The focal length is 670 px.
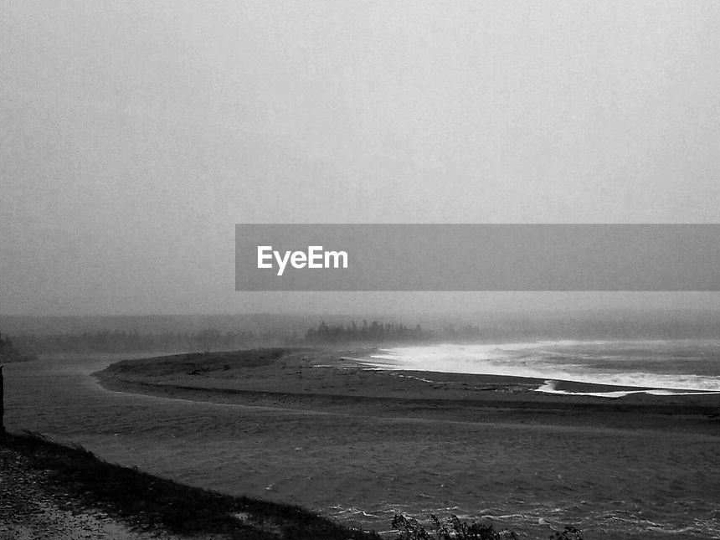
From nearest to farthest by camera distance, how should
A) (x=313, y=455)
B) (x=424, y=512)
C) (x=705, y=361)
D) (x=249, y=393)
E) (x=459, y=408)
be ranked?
(x=424, y=512)
(x=313, y=455)
(x=459, y=408)
(x=249, y=393)
(x=705, y=361)

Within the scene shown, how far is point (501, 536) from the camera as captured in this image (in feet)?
39.4

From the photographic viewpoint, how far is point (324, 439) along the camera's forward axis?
922 inches

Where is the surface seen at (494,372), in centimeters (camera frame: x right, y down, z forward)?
(987, 756, 4850)

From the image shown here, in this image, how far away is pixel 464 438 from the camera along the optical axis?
23.4m

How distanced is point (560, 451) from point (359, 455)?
6234 millimetres

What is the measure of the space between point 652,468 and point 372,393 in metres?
21.2

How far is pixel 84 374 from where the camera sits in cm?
6157

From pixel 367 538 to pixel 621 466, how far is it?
1034 centimetres

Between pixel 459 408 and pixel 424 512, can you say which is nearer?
pixel 424 512

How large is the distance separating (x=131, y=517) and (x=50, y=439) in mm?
12590

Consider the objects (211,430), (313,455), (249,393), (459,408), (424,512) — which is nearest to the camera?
(424,512)

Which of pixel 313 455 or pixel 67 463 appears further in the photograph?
pixel 313 455

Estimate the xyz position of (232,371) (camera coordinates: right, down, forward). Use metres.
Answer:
(-11.07, 8.86, 59.06)

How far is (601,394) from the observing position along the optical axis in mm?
33779

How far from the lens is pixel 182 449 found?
21.7 meters

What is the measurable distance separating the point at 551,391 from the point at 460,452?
1704 centimetres

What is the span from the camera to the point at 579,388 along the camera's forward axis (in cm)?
3760

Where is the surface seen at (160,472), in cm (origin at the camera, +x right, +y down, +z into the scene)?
(-516, 526, 1773)

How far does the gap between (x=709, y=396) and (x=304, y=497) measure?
24676 millimetres

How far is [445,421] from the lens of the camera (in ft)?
91.1

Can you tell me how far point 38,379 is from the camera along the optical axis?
55006 millimetres

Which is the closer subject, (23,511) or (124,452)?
(23,511)
